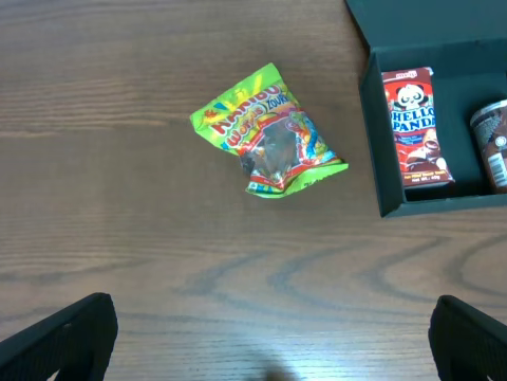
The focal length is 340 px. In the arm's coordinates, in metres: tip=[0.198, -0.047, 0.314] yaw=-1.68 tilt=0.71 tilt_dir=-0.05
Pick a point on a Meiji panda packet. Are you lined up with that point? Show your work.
Meiji panda packet: at (409, 93)
Spot straight below the gripper: (280, 288)
Gap right in the picture ~ 0.150 m
Gap up in the picture ~ 0.221 m
Picture right, in the arm's axes = (cos(yaw), sin(yaw)) = (cos(-1.68), sin(-1.68)) = (-0.109, -0.994)
Picture up, in the arm's axes = (-sin(yaw), cos(yaw)) = (0.994, -0.109)
Move = gap right * picture right + gap up * picture up = 0.150 * (-0.109, -0.994) + 0.221 * (0.994, -0.109) = (0.203, -0.173) m
New position = tip + move = (0.198, -0.047) + (0.203, -0.173) = (0.401, -0.220) m
Length of the move = sqrt(0.203**2 + (-0.173)**2) = 0.267 m
Lined up (within 0.02 m)? 0.267 >= 0.02, so no
